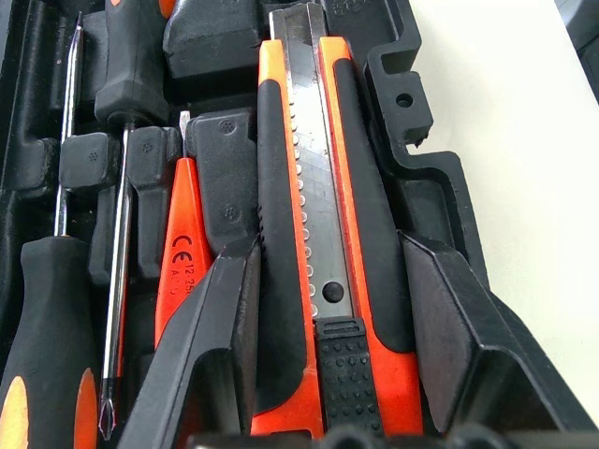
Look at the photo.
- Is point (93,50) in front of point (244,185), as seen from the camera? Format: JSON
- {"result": false}
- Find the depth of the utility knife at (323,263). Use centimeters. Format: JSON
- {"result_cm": 9}
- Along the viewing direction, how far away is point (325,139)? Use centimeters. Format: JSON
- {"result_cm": 10}
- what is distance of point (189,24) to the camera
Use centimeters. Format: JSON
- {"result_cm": 12}
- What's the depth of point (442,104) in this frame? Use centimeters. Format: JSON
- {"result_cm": 13}
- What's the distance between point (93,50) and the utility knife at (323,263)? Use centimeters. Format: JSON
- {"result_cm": 12}
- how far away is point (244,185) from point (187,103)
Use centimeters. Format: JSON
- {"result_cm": 5}
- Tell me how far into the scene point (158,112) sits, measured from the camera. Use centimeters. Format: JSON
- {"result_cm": 12}
